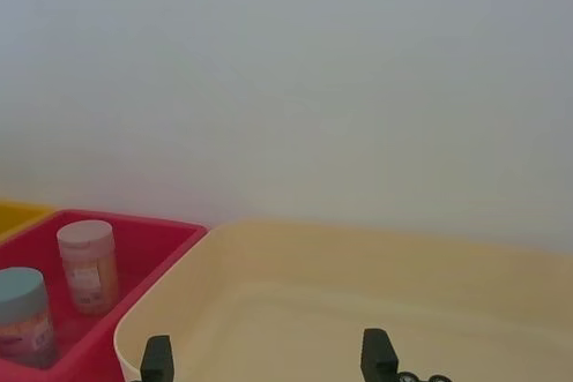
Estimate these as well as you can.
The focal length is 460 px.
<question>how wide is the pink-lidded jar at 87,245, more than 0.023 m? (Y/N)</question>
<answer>Y.</answer>
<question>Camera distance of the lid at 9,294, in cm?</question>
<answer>31.4 cm.</answer>
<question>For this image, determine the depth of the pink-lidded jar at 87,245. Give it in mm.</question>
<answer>399 mm.</answer>
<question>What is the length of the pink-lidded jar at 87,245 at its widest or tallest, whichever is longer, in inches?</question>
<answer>3.5 in.</answer>
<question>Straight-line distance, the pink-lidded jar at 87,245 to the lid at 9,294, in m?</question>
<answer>0.095 m.</answer>
